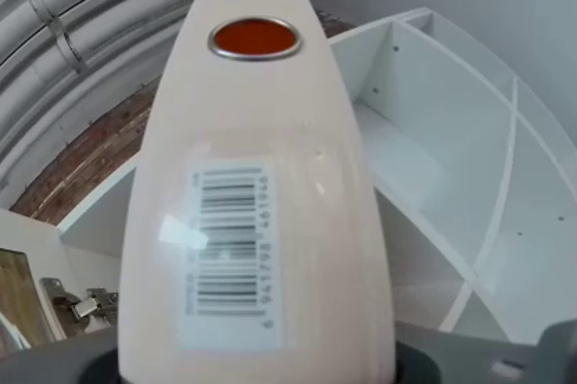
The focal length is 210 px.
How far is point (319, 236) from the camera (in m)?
0.07
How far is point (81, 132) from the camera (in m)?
0.60
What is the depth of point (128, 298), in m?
0.07
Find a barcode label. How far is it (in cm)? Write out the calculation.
Position in the image: (232, 272)
Endpoints: (185, 254), (278, 254)
Span in the image = 278 - 185 = 93 px
Real span ≈ 3.3 cm
Depth = focal length * real span / span in the image = 210 * 3.3 / 93 = 7.5 cm
